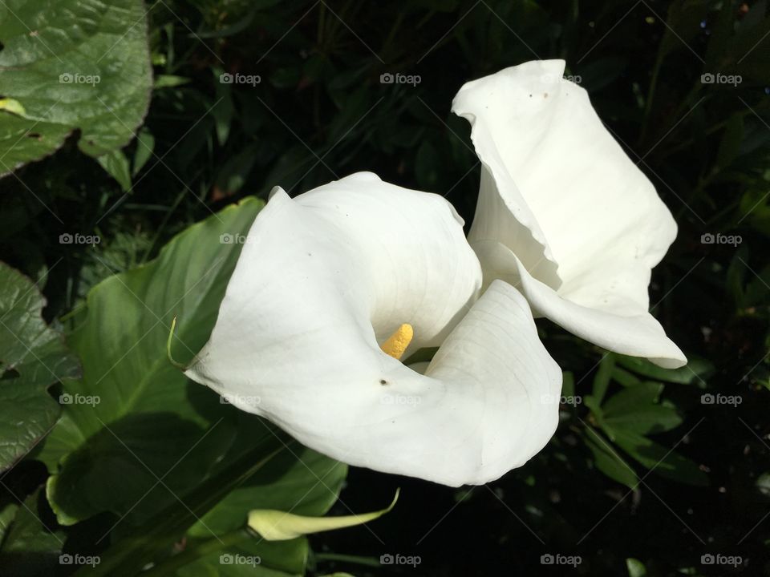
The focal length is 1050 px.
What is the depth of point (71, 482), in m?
0.562
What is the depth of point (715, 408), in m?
0.612
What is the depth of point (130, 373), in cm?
59.2
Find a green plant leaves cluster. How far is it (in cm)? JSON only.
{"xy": [637, 421], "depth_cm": 59.3}
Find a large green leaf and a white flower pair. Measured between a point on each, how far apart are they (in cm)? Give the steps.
Large green leaf: pixel (145, 381), depth ≈ 59.1 cm
White flower pair: pixel (447, 293), depth ≈ 45.7 cm
Difference across the image ≈ 16.9 cm
Depth difference = 59.1 − 45.7 = 13.4 cm
Total distance = √(difference across the image² + depth difference²) = √(16.9² + 13.4²) = 21.6 cm
